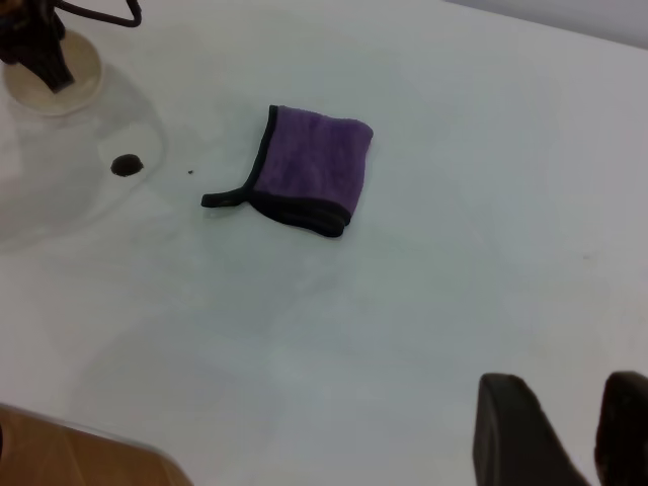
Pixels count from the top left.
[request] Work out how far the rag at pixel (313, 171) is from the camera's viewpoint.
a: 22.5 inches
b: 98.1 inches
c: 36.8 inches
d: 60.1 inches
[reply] a
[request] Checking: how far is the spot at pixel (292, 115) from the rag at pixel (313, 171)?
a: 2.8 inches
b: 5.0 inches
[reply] a
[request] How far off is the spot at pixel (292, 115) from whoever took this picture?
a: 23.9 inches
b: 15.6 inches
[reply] a
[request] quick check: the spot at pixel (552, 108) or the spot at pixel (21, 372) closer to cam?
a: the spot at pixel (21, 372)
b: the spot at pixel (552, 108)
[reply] a
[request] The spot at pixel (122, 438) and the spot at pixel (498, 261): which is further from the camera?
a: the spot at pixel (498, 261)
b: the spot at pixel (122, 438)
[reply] a
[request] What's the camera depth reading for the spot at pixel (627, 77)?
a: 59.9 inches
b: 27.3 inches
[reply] b
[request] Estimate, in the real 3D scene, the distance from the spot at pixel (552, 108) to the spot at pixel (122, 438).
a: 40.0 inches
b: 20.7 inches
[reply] b
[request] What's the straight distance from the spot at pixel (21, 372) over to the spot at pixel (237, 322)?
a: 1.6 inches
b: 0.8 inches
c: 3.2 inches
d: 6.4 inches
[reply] d
